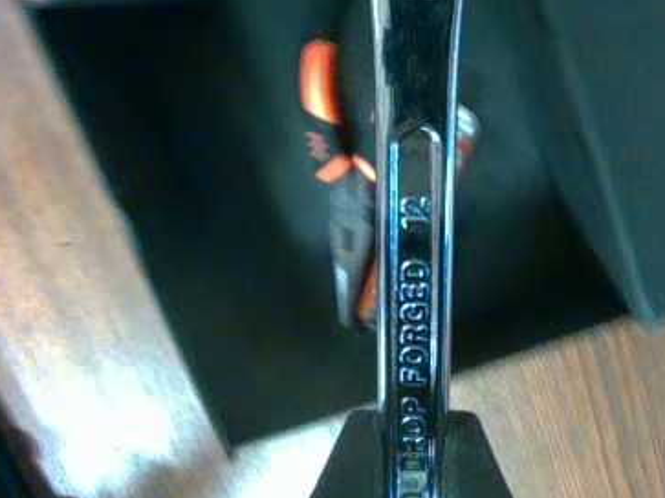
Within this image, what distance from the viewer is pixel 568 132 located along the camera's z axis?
0.758 feet

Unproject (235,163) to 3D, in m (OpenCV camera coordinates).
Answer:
(-0.049, -0.044, 0.315)

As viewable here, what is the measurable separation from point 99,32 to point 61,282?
0.145 meters

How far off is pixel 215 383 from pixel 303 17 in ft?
0.582

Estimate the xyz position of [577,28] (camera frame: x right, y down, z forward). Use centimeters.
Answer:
(9.0, -8.1, 20.4)

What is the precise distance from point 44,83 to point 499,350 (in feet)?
0.873

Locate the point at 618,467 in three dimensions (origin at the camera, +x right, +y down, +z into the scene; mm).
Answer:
(161, 124, 321)

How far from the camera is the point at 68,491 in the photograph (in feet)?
1.242

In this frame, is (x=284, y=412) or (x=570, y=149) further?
(x=284, y=412)

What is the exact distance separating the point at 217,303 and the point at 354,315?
71 mm

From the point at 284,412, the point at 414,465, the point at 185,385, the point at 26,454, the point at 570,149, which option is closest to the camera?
the point at 414,465

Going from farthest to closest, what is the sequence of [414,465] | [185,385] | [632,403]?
[185,385] > [632,403] > [414,465]

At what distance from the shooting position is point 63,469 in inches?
14.80

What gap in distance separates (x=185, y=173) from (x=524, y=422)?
0.742 ft

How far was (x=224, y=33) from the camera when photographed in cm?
30.1

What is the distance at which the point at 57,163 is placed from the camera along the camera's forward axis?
1.095 ft

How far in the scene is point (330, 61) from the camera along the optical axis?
0.946 feet

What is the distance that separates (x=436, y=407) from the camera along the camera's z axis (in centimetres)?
7.4

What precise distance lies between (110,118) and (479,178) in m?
0.171

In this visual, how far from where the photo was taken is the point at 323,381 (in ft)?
1.024

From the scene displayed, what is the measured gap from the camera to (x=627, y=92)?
0.211 meters

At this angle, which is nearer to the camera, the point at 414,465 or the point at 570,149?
the point at 414,465
